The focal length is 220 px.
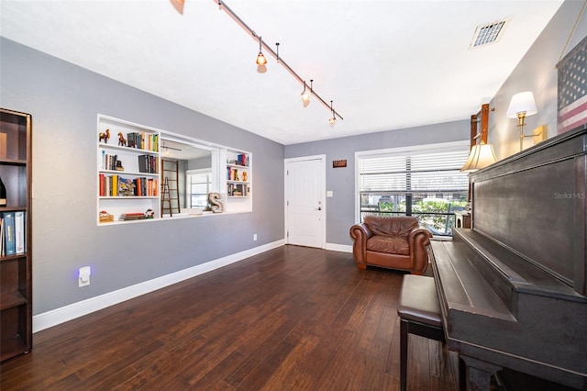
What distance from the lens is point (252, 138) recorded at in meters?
4.56

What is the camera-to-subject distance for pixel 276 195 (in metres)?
5.27

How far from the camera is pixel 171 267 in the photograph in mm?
3059

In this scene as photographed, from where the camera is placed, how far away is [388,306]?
245 centimetres

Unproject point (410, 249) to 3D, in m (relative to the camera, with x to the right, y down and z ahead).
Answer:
(1.77, 0.81, 3.35)

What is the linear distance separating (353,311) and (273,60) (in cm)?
268

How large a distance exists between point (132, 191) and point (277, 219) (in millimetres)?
3071

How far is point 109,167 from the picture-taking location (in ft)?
8.43

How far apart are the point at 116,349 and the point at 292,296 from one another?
65.8 inches

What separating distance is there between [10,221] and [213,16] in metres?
2.22

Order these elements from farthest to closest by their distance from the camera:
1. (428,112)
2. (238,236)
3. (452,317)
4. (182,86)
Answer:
1. (238,236)
2. (428,112)
3. (182,86)
4. (452,317)

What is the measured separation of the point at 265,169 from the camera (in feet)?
16.2

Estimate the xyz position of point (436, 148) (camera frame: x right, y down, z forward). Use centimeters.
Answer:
(262, -87, 405)

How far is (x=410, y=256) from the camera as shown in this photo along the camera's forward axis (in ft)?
11.0

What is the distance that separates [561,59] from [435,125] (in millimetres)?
2586

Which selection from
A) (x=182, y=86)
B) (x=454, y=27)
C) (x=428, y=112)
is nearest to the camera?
(x=454, y=27)

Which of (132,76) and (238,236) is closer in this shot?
(132,76)

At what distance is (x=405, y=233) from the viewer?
397 cm

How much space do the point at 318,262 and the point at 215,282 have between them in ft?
5.97

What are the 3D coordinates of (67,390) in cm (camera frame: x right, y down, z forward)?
(-144, 124, 141)

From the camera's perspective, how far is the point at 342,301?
8.41 feet

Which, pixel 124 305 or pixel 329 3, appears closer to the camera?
pixel 329 3
